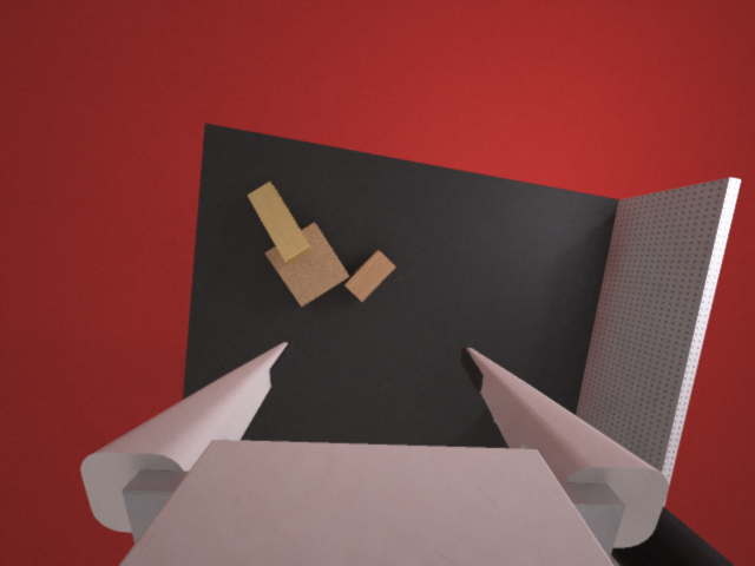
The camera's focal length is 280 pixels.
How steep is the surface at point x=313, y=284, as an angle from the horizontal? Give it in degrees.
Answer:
approx. 0°
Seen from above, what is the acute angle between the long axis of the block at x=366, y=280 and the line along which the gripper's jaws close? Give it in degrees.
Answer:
approx. 47°
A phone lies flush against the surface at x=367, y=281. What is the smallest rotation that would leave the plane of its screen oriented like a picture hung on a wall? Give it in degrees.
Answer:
approx. 90°
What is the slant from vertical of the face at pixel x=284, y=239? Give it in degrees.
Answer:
approx. 67°
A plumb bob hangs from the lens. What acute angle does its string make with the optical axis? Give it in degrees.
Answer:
approx. 9°
